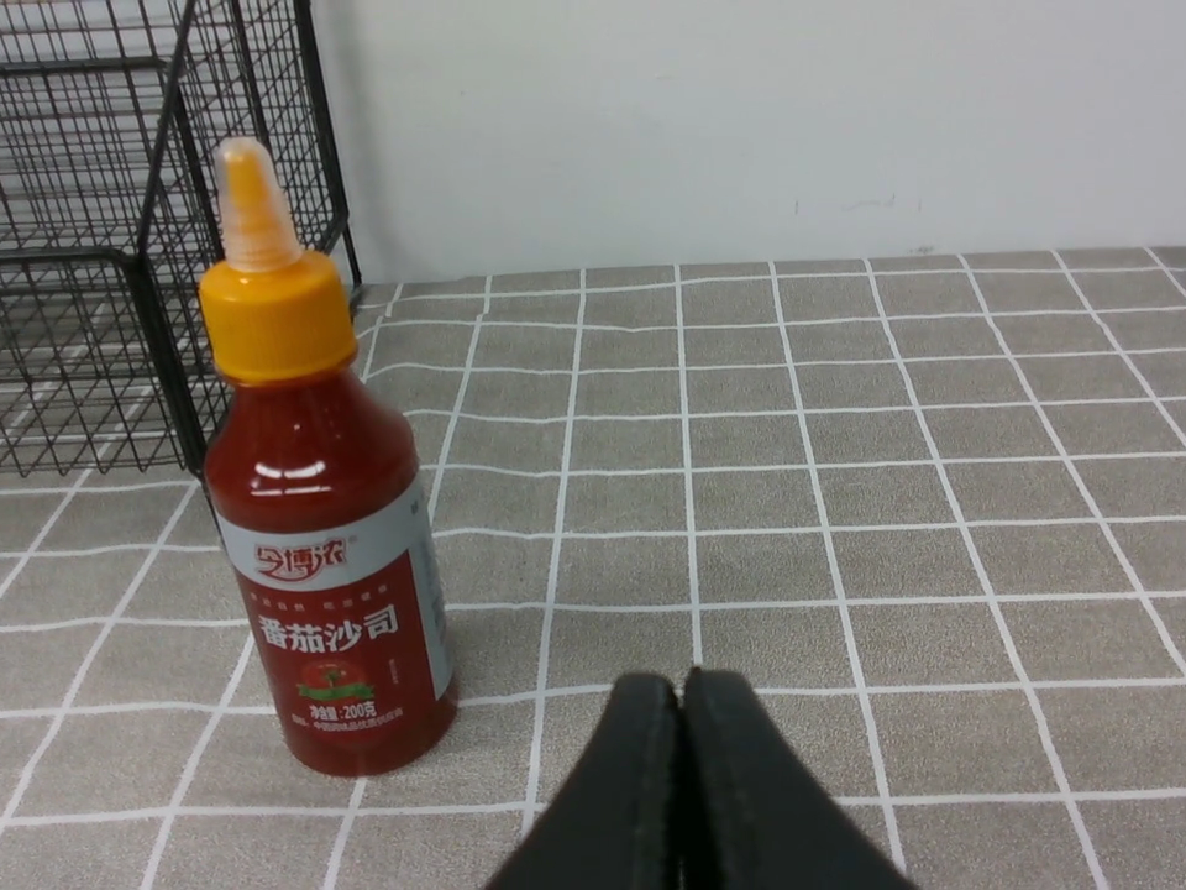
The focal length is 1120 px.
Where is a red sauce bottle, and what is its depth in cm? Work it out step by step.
Location: (309, 467)
Edges: (206, 485), (407, 425)
Span in pixels = sqrt((407 - 206)^2 + (485 - 425)^2) = 210 px
Physical span ≈ 5.1 cm
Distance = focal length * physical span / span in pixels = 1120 * 5.1 / 210 = 27.2 cm
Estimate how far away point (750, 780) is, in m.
0.09
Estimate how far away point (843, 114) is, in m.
0.55
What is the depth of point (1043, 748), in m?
0.33
